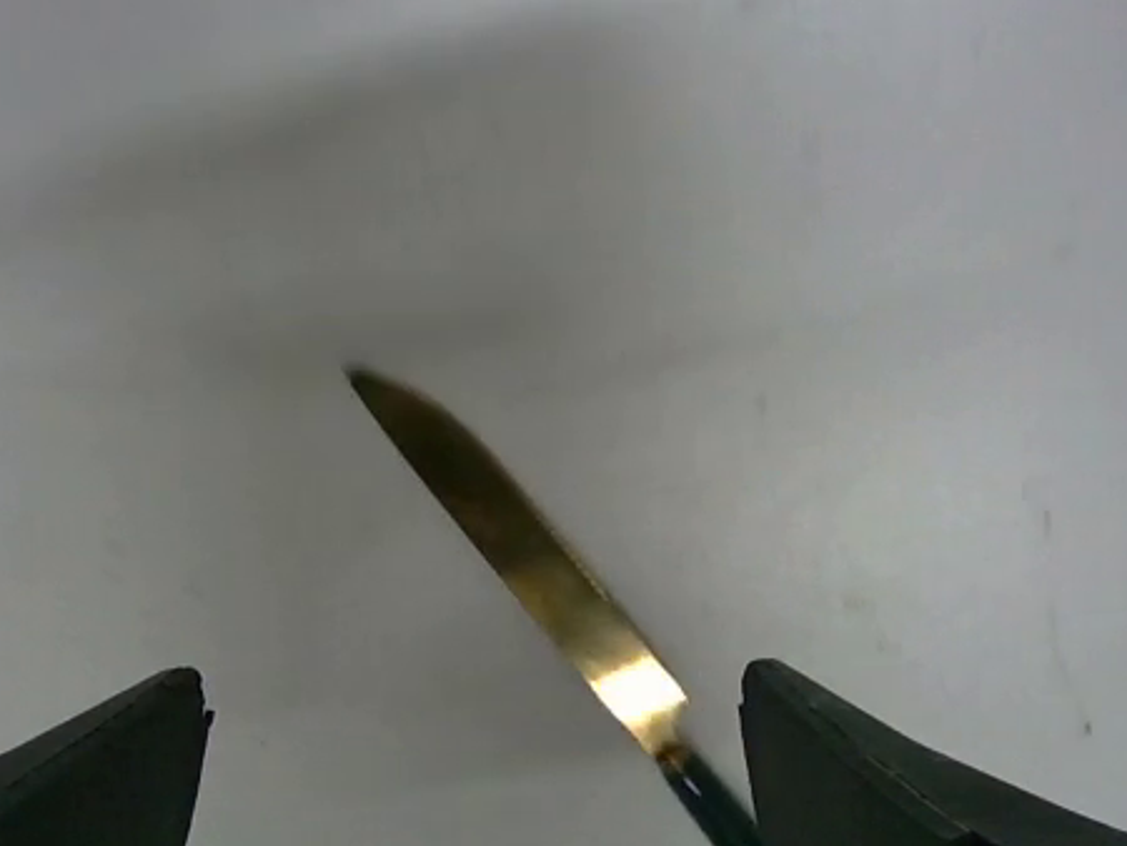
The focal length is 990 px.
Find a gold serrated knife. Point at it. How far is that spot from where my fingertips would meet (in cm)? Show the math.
Where the fingertips would meet: at (471, 685), depth ≈ 14.9 cm
Gold serrated knife: at (547, 576), depth ≈ 21.7 cm
Forward = object depth − fingertip depth = 21.7 − 14.9 = 6.8 cm
Right of the fingertips ≈ 1.4 cm
Down from the fingertips ≈ -1.5 cm
Total distance = √(forward² + right² + down²) = √(6.8² + 1.4² + (-1.5)²) = 7.1 cm
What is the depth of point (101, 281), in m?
0.19
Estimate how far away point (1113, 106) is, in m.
0.17
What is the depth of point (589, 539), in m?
0.21
